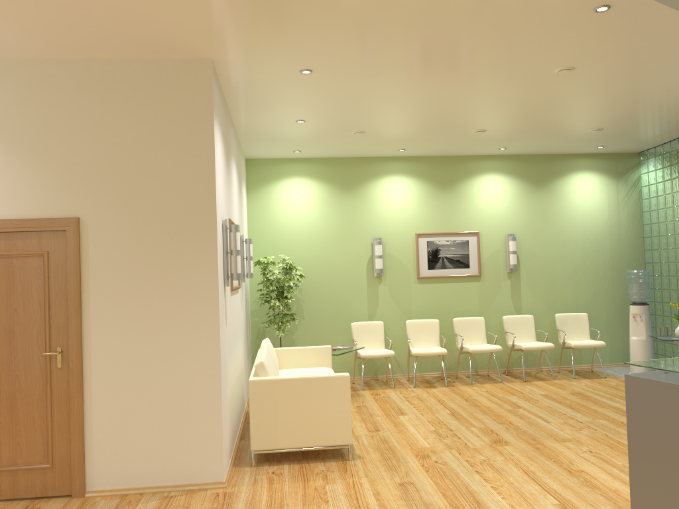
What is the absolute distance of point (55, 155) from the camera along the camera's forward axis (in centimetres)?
450

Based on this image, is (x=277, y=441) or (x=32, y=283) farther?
(x=277, y=441)

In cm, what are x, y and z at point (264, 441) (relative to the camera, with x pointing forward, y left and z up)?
(500, 64, -159)

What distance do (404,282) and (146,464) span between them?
5.17 meters

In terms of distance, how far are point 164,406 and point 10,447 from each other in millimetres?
1157

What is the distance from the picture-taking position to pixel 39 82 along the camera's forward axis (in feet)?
14.8

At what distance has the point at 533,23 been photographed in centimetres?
417

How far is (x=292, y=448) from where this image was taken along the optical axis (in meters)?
5.03

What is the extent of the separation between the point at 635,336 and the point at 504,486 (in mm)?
4977

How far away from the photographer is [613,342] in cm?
917

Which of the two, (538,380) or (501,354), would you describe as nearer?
(538,380)

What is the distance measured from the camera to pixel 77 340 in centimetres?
446

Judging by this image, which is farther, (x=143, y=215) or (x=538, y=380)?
(x=538, y=380)

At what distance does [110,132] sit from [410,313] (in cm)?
550

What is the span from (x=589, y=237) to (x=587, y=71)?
4474mm

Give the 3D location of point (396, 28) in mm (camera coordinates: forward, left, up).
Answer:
(4171, -402, 1606)

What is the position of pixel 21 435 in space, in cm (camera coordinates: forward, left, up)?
(443, 239, -136)

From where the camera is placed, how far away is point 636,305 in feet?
27.2

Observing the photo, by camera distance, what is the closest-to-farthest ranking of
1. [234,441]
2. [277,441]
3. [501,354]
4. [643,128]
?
[277,441] → [234,441] → [643,128] → [501,354]

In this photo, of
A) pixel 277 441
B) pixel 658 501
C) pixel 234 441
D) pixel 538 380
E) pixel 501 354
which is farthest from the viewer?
pixel 501 354

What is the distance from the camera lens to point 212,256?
459cm

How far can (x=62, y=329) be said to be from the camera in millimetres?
4476

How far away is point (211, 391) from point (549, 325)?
6.19m
